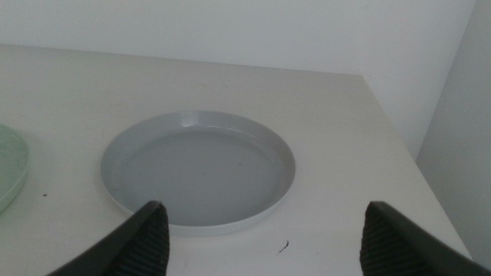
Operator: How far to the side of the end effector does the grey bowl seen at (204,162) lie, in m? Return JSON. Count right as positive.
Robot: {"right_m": -0.055}
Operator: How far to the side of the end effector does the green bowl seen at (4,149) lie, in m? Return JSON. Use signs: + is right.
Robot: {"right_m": -0.260}
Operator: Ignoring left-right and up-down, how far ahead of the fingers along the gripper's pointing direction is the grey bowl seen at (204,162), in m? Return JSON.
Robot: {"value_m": 0.265}
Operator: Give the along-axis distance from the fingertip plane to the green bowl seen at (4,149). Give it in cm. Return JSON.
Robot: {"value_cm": 25.7}
